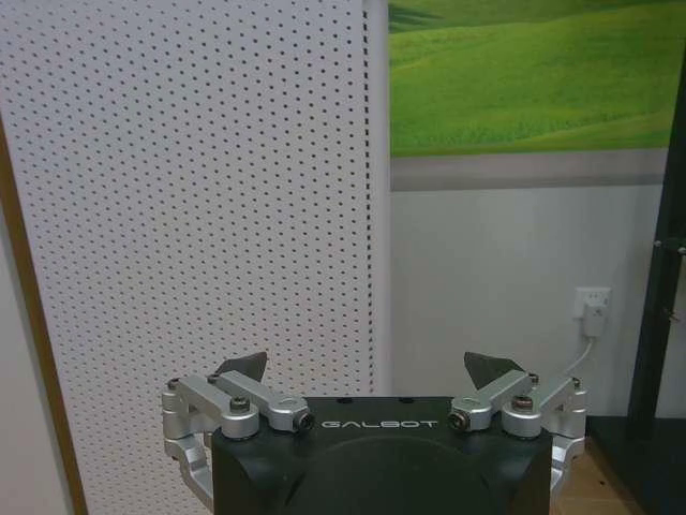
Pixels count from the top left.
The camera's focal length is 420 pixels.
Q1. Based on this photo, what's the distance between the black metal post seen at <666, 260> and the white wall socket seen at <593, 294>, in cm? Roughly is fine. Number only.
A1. 20

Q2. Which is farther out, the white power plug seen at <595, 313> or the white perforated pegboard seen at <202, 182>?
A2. white power plug

